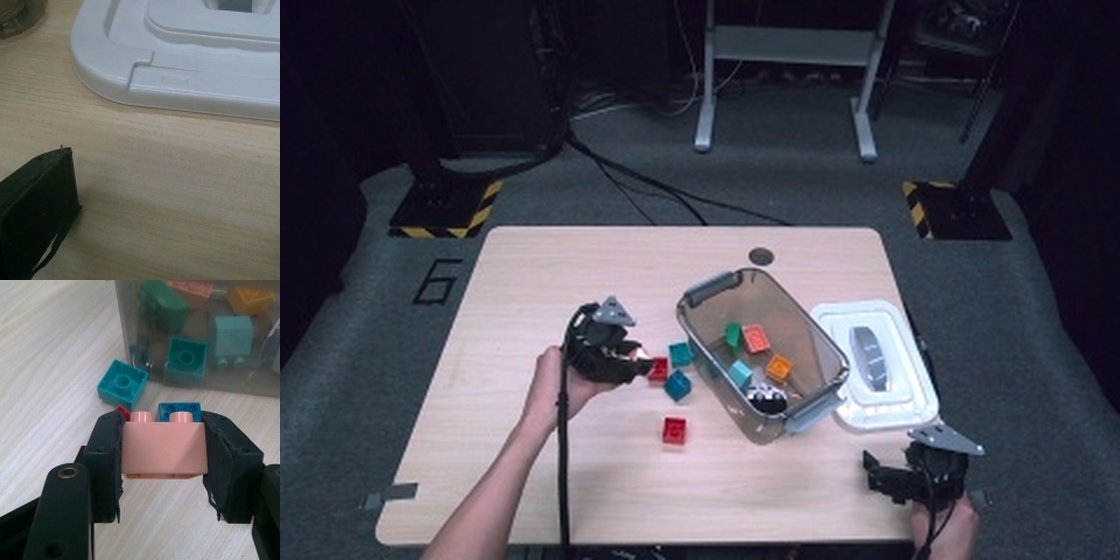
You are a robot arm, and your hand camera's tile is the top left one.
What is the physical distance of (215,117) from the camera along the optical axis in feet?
0.360

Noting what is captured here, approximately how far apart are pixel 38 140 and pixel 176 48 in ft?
0.253

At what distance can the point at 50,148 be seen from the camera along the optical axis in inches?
4.42

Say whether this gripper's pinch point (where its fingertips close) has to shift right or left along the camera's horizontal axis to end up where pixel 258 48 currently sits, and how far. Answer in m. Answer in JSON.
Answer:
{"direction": "right", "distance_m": 0.033}

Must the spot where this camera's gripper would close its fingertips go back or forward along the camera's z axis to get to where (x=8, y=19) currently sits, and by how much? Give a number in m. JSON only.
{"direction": "forward", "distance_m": 0.036}

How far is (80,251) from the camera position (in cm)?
9.0

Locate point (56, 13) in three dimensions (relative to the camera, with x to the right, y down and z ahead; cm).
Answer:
(-4.9, -7.6, 15.9)

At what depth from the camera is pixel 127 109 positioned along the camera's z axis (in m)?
0.117

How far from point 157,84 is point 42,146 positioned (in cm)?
5.5

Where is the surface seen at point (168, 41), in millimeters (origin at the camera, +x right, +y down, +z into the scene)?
(15, -50, 127)

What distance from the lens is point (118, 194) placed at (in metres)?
0.098

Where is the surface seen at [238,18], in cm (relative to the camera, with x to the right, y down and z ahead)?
(5.0, -6.2, 12.3)

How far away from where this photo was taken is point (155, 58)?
0.382 ft

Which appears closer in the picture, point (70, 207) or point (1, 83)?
point (70, 207)

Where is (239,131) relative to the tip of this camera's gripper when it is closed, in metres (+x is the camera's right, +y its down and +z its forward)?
(0.019, -0.010, -0.005)

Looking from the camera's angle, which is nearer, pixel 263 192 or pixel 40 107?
pixel 263 192

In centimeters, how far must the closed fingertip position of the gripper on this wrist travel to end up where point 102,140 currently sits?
4.0

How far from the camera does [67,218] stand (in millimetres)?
79

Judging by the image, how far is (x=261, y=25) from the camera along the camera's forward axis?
0.389 feet

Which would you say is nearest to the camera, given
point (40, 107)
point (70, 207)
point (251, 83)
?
point (70, 207)

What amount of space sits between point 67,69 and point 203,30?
2.80 inches

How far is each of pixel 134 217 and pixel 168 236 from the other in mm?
14

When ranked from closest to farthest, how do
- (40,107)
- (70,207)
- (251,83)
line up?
(70,207), (251,83), (40,107)

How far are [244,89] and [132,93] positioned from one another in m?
0.048

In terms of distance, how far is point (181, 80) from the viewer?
0.109 meters

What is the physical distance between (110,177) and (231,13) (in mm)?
102

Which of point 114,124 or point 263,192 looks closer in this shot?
point 263,192
